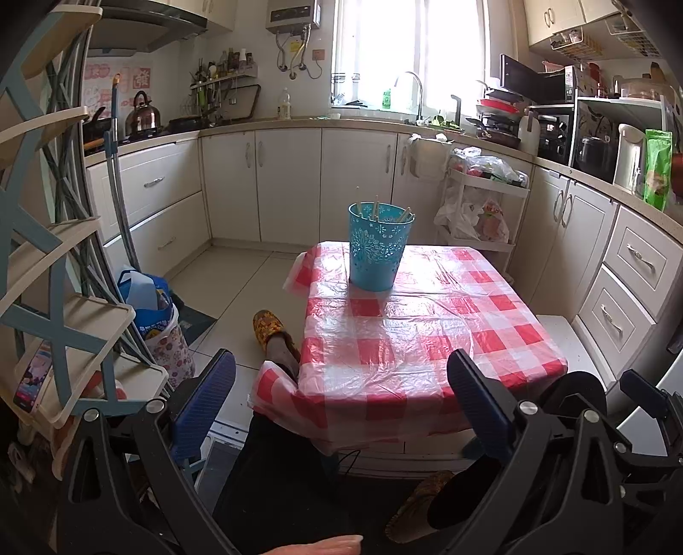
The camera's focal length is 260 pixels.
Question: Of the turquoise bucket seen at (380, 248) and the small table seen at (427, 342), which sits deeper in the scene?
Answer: The turquoise bucket

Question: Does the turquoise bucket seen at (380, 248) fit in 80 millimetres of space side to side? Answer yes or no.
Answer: No

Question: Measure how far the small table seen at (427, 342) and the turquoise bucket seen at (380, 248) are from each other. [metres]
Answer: 0.197 metres

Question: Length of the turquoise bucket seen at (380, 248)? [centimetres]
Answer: 20.2 centimetres

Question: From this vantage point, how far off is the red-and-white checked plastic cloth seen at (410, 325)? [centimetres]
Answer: 47.2 centimetres

